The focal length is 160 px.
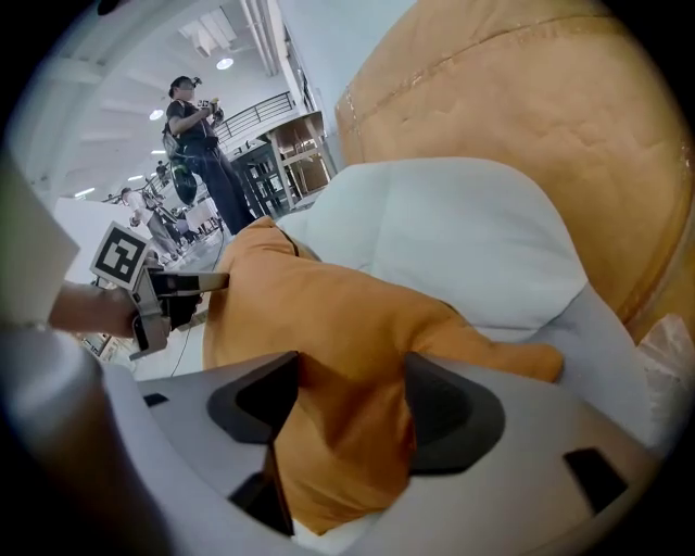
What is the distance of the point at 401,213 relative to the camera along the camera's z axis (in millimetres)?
208

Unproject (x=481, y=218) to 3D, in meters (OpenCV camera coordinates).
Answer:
(0.132, -0.055, 0.128)

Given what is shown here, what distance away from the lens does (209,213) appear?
3.16 meters

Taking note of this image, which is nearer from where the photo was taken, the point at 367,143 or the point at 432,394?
the point at 432,394

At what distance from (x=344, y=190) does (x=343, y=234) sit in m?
0.09

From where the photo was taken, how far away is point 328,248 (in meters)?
0.32

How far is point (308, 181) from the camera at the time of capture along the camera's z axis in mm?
2426

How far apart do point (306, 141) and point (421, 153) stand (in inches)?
94.55

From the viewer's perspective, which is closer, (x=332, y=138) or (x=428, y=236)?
(x=428, y=236)

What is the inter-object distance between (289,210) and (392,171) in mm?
1605

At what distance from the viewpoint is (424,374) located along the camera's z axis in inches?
2.58

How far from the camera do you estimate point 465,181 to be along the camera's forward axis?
139mm

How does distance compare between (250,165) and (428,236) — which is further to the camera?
(250,165)

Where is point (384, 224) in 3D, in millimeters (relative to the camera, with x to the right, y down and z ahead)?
(56, -75, 233)

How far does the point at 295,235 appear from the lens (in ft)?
1.30

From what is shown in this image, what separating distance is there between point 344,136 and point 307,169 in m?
1.59

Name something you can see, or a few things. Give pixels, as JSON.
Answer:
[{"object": "pillow", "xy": [327, 326]}]

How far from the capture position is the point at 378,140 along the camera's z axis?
67.4 cm
